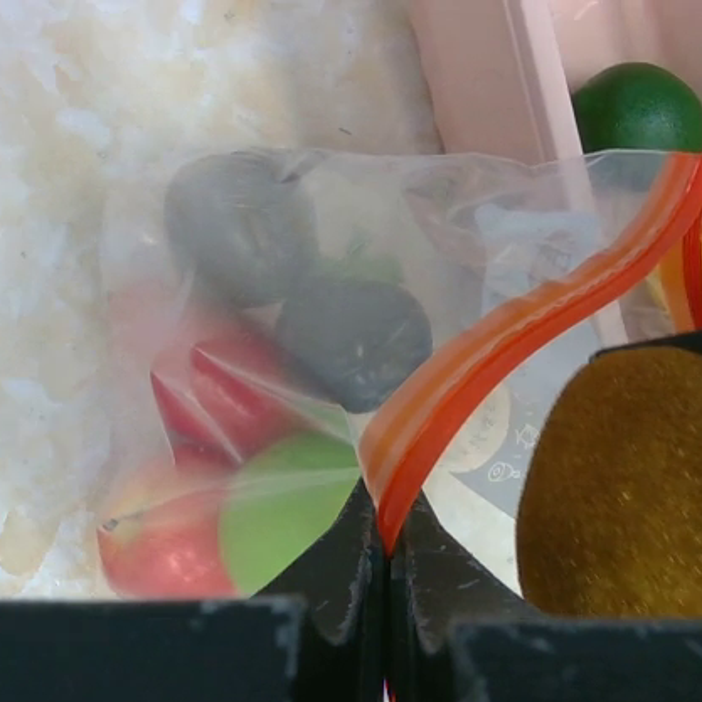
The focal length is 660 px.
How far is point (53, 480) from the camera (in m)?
0.330
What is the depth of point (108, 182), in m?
0.331
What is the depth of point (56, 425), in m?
0.330
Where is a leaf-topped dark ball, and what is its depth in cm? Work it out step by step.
Position in the image: (238, 209)
Edges: (231, 153), (251, 307)
Size in pixels = √((251 − 231)² + (307 − 153)²) = 155 px
Actual size ≈ 8.3 cm
Depth = focal length × actual size ÷ size in pixels = 660 × 8.3 ÷ 155 = 35.3 cm
